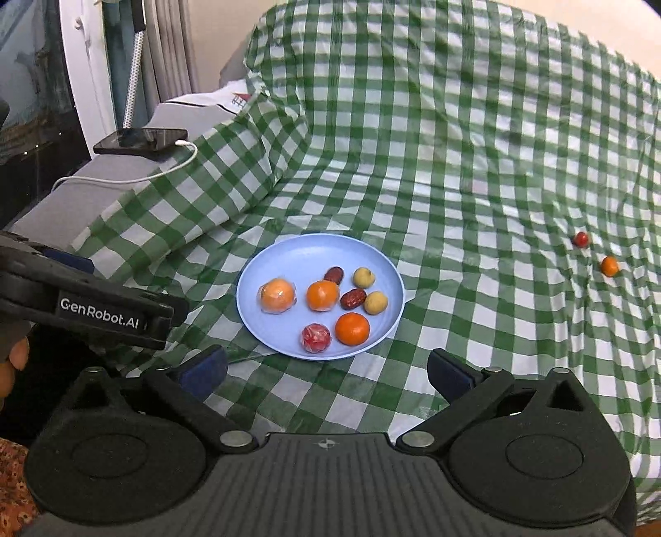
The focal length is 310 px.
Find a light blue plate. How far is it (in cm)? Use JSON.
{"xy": [285, 260], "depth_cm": 41.6}
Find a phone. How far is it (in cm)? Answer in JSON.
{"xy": [141, 141], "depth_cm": 37.1}
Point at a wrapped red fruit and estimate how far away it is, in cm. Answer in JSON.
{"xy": [316, 338], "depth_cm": 31.2}
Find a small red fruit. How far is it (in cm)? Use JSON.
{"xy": [581, 238], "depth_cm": 44.3}
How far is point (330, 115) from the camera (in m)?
0.630
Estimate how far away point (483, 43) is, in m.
0.461
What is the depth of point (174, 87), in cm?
79.9
